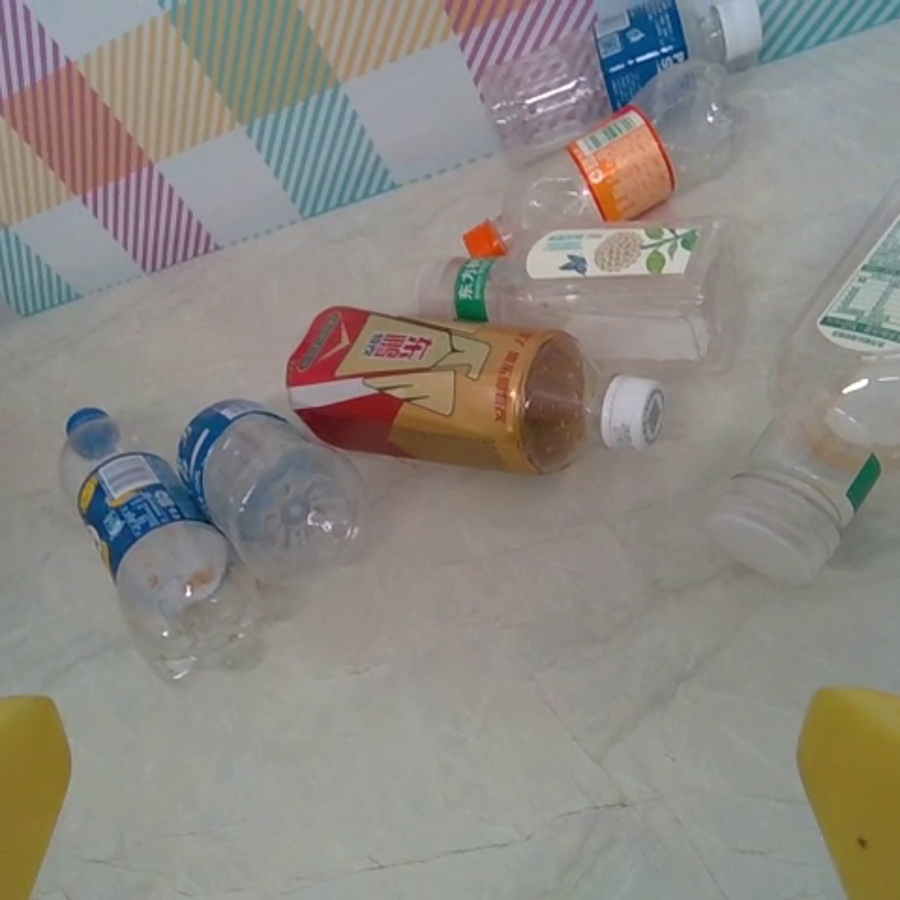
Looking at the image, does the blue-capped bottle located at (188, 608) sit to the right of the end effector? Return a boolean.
false
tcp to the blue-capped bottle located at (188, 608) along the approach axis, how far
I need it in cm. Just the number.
19.2
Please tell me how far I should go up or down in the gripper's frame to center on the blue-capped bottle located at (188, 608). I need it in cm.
13.2 down
